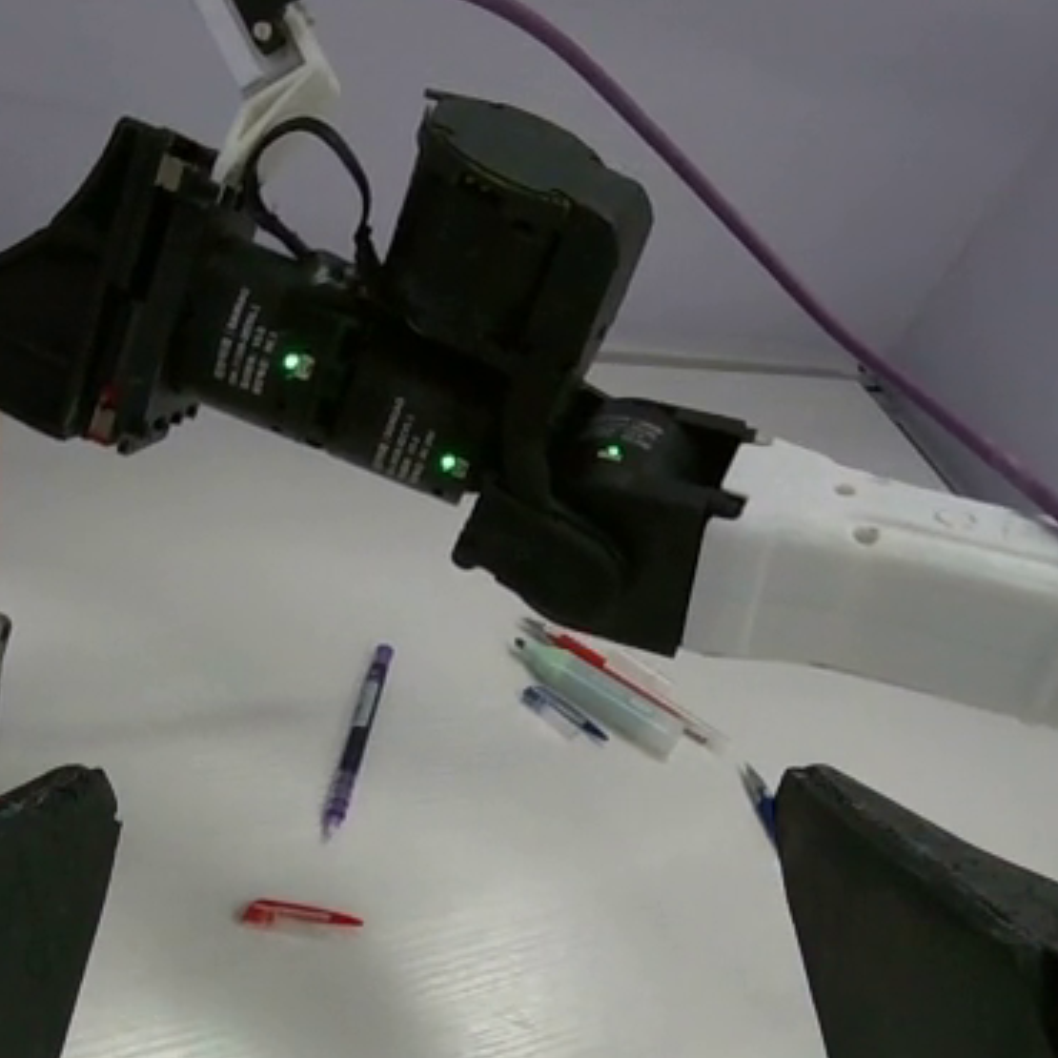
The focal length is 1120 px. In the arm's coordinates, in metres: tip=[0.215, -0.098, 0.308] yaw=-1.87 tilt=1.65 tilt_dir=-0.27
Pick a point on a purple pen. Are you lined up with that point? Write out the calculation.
Purple pen: pixel (384, 650)
Spot straight below the gripper: below the image
Error right in the image ≈ 0.054 m
Error up in the image ≈ 0.312 m
Image right, in the arm's axes = (cos(yaw), sin(yaw)) = (cos(-1.87), sin(-1.87)) = (-0.295, -0.956)
Image up, in the arm's axes = (-sin(yaw), cos(yaw)) = (0.956, -0.295)
Move = error right * image right + error up * image up = 0.054 * (-0.295, -0.956) + 0.312 * (0.956, -0.295) = (0.282, -0.144) m
Target = tip + move = (0.215, -0.098) + (0.282, -0.144) = (0.497, -0.242) m
Length of the move = sqrt(0.282^2 + (-0.144)^2) = 0.317 m
Lined up (within 0.02 m)? 0.317 >= 0.02, so no
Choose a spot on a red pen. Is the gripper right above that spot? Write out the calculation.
Red pen: pixel (264, 907)
Spot straight below the gripper: below the image
Error right in the image ≈ 0.014 m
Error up in the image ≈ 0.156 m
Image right, in the arm's axes = (cos(yaw), sin(yaw)) = (cos(-1.87), sin(-1.87)) = (-0.295, -0.956)
Image up, in the arm's axes = (-sin(yaw), cos(yaw)) = (0.956, -0.295)
Move = error right * image right + error up * image up = 0.014 * (-0.295, -0.956) + 0.156 * (0.956, -0.295) = (0.145, -0.059) m
Target = tip + move = (0.215, -0.098) + (0.145, -0.059) = (0.360, -0.157) m
Length of the move = sqrt(0.145^2 + (-0.059)^2) = 0.157 m
Lined up (within 0.02 m)? 0.157 >= 0.02, so no
